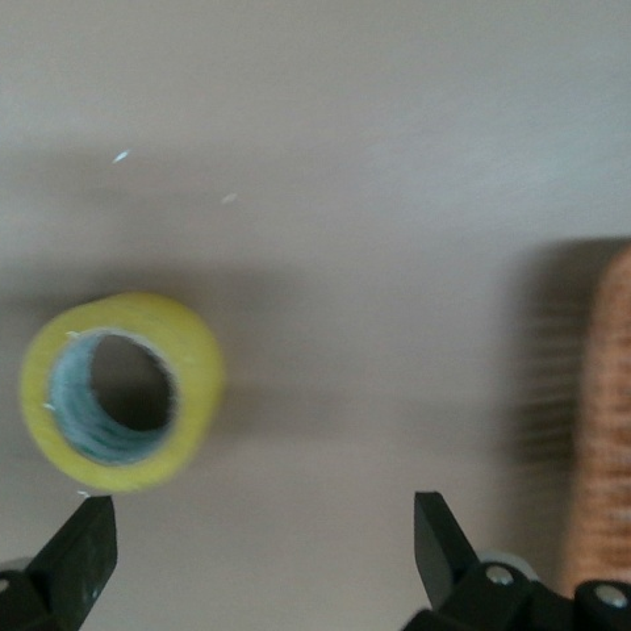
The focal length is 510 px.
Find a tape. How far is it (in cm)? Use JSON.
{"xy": [104, 454], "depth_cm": 29.6}
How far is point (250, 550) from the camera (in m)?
0.334
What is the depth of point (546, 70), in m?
0.278
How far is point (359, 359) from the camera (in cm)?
31.1
